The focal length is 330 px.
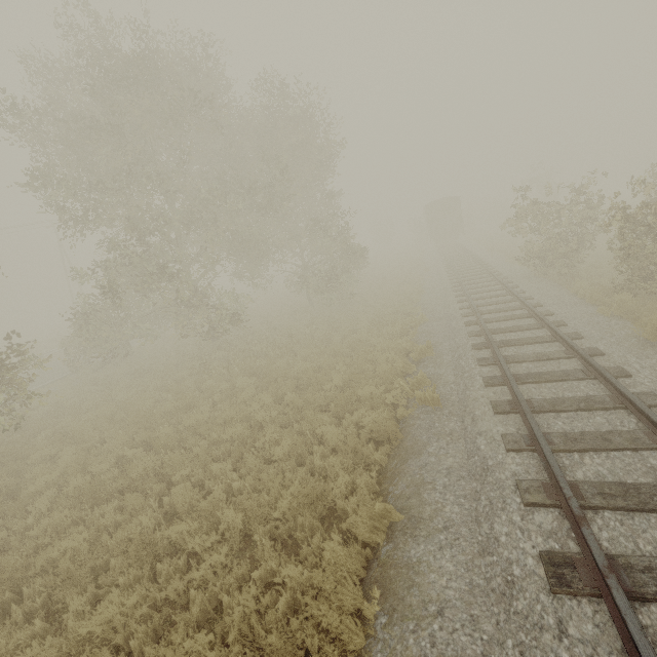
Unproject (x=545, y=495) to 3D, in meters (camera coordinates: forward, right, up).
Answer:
(4.12, 2.72, -2.09)

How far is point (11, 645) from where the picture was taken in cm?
429

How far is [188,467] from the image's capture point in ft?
24.1

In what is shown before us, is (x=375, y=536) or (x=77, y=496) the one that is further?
(x=77, y=496)

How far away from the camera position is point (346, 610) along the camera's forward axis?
3.72 metres

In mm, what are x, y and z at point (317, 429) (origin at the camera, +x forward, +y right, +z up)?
(7617, -250, -2345)

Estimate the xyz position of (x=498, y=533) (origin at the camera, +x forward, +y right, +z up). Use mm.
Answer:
(3904, 2019, -2434)

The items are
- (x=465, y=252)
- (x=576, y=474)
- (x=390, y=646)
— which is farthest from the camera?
(x=465, y=252)

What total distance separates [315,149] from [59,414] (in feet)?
54.3

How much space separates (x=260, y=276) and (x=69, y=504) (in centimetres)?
1456

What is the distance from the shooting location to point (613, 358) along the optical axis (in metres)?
6.85

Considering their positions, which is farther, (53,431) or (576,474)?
(53,431)

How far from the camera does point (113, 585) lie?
475 centimetres

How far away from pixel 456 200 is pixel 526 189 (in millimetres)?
20531

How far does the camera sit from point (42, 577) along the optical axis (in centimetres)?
556

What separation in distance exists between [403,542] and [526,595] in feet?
4.68

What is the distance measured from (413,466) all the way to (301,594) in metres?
2.43

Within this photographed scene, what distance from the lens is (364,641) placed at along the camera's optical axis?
3496 millimetres

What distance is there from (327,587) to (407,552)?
104 cm

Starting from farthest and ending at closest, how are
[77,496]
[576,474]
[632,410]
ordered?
[77,496] > [632,410] > [576,474]

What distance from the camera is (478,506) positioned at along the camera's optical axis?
14.4 feet

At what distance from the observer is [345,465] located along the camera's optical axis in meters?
6.16

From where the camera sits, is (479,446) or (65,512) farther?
(65,512)
